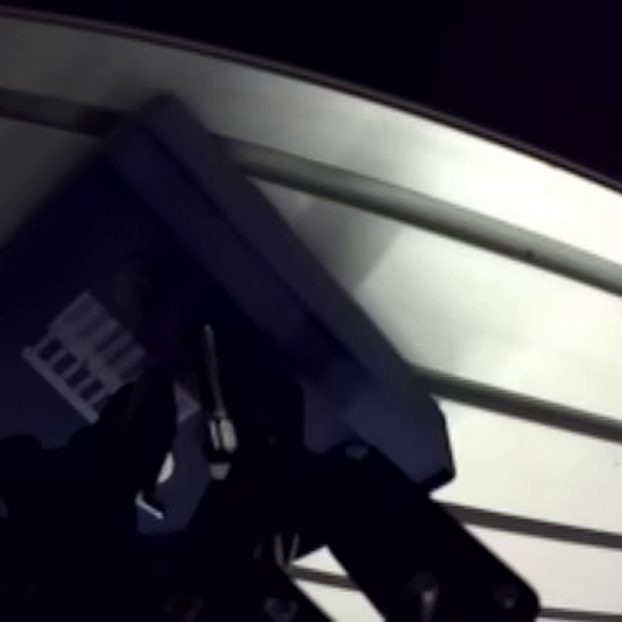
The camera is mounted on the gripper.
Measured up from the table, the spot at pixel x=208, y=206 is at 30mm.
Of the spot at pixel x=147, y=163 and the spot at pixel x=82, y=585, the spot at pixel x=82, y=585 is higher.
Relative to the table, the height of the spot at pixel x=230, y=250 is 30mm.
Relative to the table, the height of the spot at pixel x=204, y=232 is 29mm.
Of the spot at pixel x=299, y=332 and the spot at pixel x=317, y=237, the spot at pixel x=317, y=237 is lower.
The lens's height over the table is 161mm.
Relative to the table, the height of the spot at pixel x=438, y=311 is 0mm.
